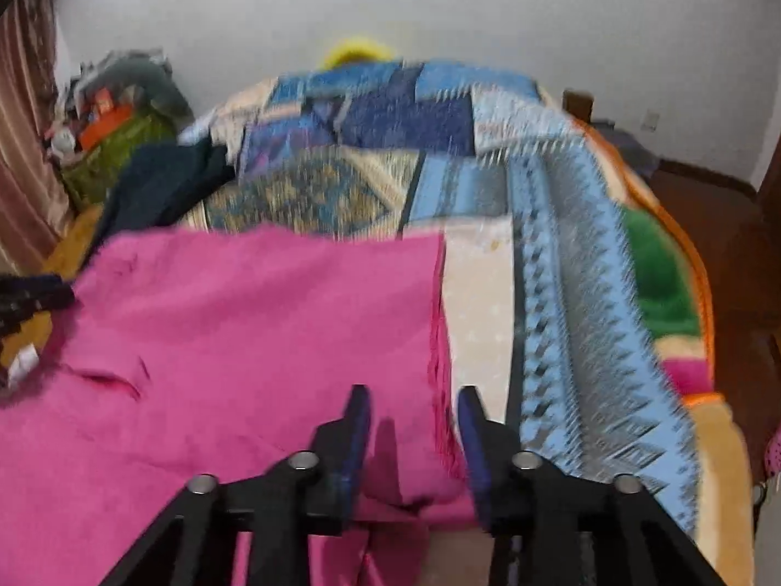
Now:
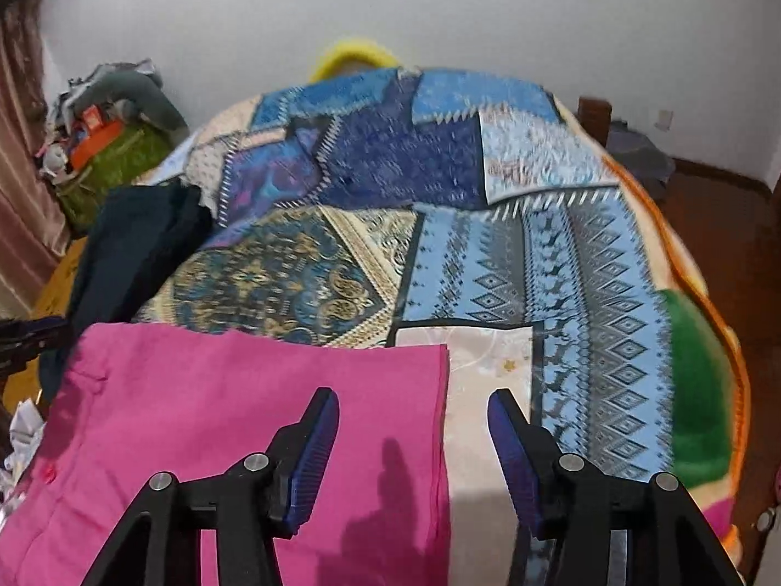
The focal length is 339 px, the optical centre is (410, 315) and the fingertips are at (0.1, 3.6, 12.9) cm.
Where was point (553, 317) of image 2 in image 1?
[529, 213]
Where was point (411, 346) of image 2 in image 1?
[415, 236]
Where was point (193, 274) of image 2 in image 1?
[225, 195]
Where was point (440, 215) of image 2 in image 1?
[439, 155]
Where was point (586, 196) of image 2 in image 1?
[557, 142]
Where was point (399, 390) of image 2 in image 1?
[405, 263]
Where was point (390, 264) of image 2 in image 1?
[398, 184]
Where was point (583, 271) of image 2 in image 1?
[553, 189]
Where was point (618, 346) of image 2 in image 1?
[583, 232]
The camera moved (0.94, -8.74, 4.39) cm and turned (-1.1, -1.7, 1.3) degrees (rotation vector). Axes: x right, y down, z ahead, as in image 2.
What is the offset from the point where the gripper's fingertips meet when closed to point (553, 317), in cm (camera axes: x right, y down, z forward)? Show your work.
Same point in image 1: (529, 213)
Lens distortion: too large to triangulate
Depth ≈ 19.8 cm
Right of the camera ≈ 8.9 cm
Down from the camera ≈ 0.1 cm
Offset = (right, down, depth) - fingertips = (8.9, 0.1, 19.8) - (0.1, 3.6, 12.9) = (8.8, -3.5, 6.9) cm
Would the fingertips close on that exact spot? no
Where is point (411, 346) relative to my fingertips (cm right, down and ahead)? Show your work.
Same point in image 1: (415, 236)
Lens distortion: small
Corrected for the turn = (415, 236) rotated by (1.1, 1.7, -1.3) degrees = (423, 229)
Parallax in y = 229 - 346 = -117 px
Pixels from centre = 229 - 315 = -86 px
Depth = (focal length × move down - pixels from centre × move ahead) / parallax = (339 × (-8.74) - (-86) × 4.39) / (-117) = (-2962.86 - (-377.54)) / (-117) = -2585.32 / (-117) = 22.1 cm
Right of the camera = (x - centre x) × depth / focal length = (411 - 410) × 22.1 / 339 = 0.1 cm
Down from the camera = (y - centre y) × depth / focal length = (346 - 315) × 22.1 / 339 = 2.0 cm
Offset = (right, down, depth) - fingertips = (0.1, 2.0, 22.1) - (0.1, 3.6, 12.9) = (0.0, -1.6, 9.2) cm
Would the fingertips close on that exact spot? no
